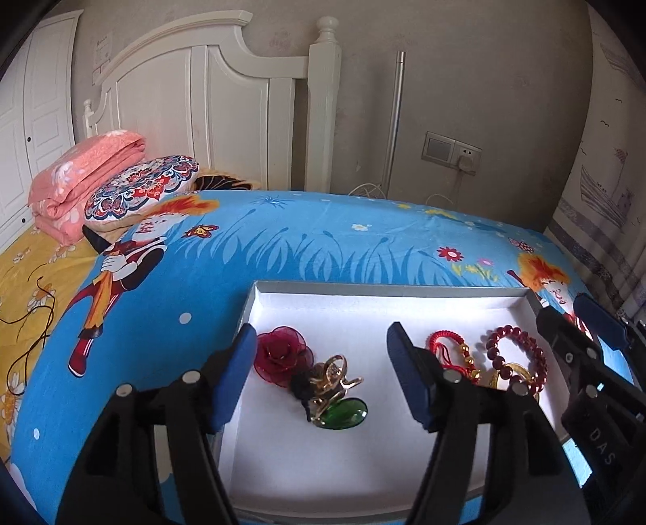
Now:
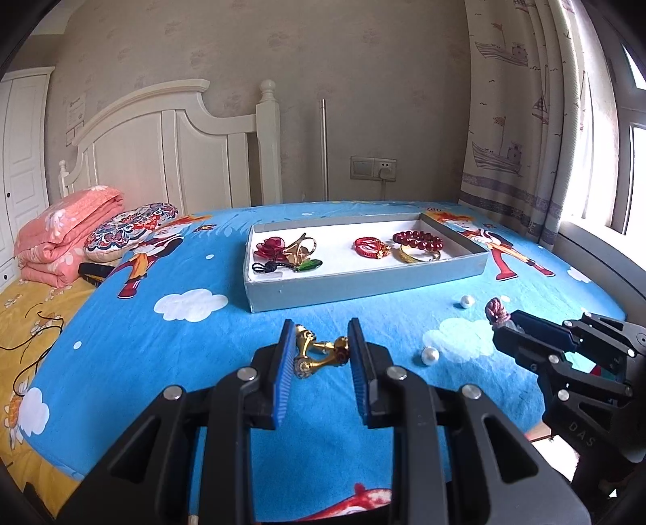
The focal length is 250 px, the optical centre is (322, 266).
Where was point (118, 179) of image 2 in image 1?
[140, 122]
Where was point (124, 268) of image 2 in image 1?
[85, 299]
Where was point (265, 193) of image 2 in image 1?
[311, 156]
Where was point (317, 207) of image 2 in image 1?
[376, 212]
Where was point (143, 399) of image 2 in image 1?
out of view
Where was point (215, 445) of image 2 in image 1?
on the gripper
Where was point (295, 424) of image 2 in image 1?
out of view
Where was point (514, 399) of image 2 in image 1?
out of view
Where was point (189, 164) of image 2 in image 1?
[220, 110]
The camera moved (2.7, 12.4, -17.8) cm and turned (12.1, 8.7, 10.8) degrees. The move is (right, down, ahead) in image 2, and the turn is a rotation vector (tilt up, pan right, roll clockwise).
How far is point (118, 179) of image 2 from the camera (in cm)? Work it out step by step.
Same point in image 1: (140, 122)
Lens distortion: too large to triangulate
Estimated depth ≈ 86.9 cm
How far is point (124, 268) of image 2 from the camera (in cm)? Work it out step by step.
Same point in image 1: (85, 299)
Lens distortion: too large to triangulate
Estimated depth ≈ 30.9 cm
